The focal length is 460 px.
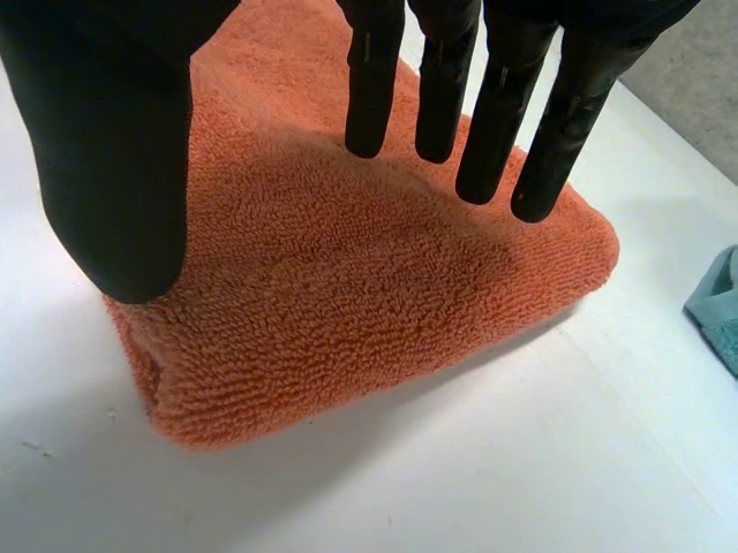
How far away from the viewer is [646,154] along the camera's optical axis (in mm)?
468

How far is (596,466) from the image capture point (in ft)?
0.575

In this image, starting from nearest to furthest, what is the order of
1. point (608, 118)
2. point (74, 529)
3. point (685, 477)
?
point (74, 529) < point (685, 477) < point (608, 118)

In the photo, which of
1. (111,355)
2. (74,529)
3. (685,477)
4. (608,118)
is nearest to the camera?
(74,529)

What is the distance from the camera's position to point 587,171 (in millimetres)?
359

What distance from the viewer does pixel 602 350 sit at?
220 mm

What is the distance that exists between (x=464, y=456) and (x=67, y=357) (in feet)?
0.414

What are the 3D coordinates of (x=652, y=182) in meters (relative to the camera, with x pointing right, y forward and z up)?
(0.265, 0.416, 0.083)

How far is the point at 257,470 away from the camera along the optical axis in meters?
0.127

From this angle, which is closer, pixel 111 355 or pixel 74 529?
pixel 74 529

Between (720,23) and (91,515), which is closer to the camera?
(91,515)

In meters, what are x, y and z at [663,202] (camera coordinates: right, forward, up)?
(0.264, 0.398, 0.062)

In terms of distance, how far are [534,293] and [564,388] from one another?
0.046 m

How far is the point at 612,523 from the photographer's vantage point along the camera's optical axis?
0.163m

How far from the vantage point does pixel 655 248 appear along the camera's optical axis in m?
0.323

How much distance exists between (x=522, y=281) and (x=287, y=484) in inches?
4.52

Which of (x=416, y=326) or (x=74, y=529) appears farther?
(x=416, y=326)

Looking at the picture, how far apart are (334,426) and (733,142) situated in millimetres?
681

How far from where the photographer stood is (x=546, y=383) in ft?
0.624

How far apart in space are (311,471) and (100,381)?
0.064 metres

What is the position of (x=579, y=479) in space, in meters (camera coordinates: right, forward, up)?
(0.080, 0.168, -0.077)

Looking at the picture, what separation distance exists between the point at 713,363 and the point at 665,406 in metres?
0.071

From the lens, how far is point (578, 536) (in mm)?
154
